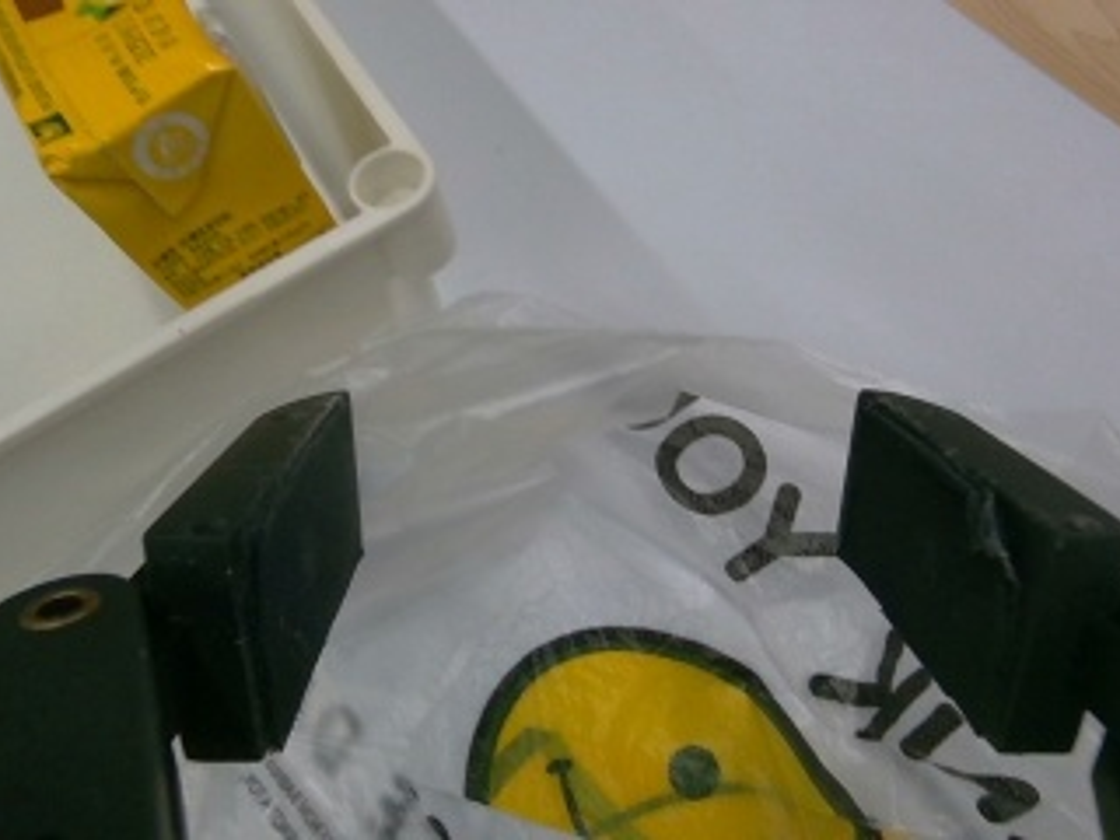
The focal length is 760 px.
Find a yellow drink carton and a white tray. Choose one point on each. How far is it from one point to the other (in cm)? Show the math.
Yellow drink carton: pixel (166, 152), depth ≈ 14.7 cm
White tray: pixel (22, 376), depth ≈ 25.1 cm
Offset across the image ≈ 10.9 cm
Depth offset = 25.1 - 14.7 = 10.4 cm
Straight-line distance = √(offset across the image² + depth offset²) = √(10.9² + 10.4²) = 15.1 cm
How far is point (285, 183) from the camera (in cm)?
16.8
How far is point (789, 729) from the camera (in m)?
0.182
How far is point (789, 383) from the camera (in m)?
0.152
